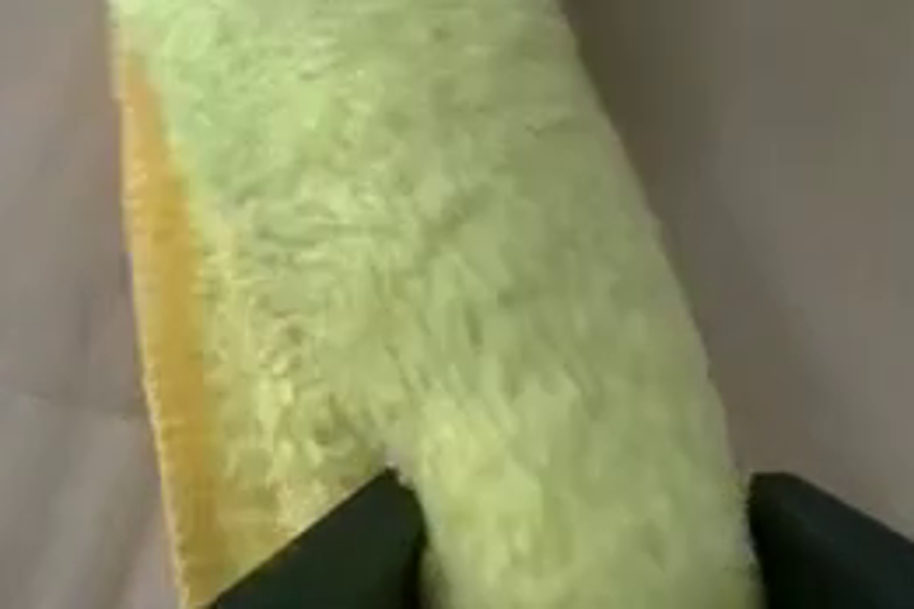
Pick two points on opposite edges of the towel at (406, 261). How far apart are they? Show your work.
Real size ≈ 5.3 cm
Endpoints: (138, 312), (651, 216)
Size in the image = √((651 − 138)² + (312 − 216)²) = 522 px
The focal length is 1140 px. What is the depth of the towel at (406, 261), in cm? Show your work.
Distance from the camera = focal length × real size / size in the image = 1140 × 5.3 / 522 = 11.6 cm
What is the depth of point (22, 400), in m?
0.114
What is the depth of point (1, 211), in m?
0.122
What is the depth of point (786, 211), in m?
0.133
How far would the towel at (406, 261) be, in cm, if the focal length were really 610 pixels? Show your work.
Distance from the camera = focal length × real size / size in the image = 610 × 5.3 / 522 = 6.2 cm
